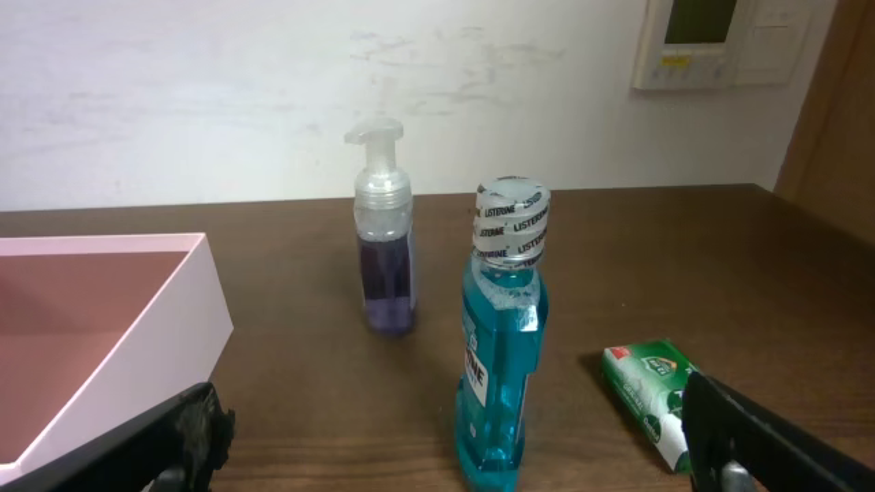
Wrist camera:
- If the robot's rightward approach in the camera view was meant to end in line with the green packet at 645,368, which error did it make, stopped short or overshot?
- stopped short
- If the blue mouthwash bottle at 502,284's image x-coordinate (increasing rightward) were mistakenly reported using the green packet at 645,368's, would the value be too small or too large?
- too large
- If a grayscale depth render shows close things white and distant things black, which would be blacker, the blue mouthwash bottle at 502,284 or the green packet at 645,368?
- the green packet
